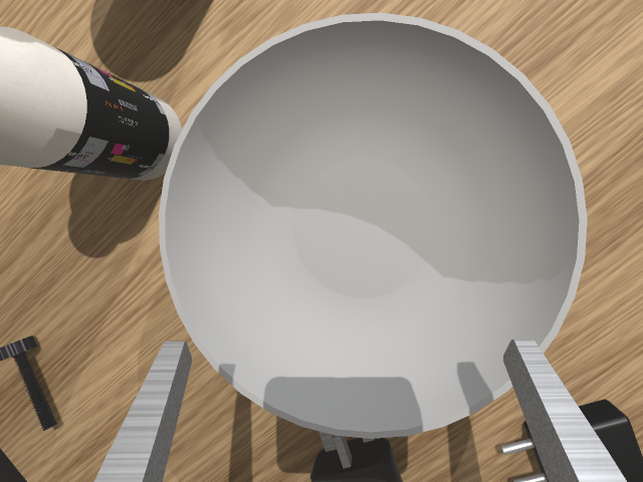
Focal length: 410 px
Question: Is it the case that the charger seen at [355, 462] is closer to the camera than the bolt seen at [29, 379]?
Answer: Yes.

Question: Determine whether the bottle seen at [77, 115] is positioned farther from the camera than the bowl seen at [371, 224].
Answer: No.

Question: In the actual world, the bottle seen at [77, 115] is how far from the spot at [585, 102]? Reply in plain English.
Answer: Roughly 226 mm.

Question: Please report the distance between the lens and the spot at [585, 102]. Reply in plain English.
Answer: I'd say 202 mm.

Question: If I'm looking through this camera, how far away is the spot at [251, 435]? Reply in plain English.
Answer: It's roughly 242 mm from the lens.

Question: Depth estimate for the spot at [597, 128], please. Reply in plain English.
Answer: 202 mm from the camera.

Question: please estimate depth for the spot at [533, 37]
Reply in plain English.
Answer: About 203 mm from the camera.

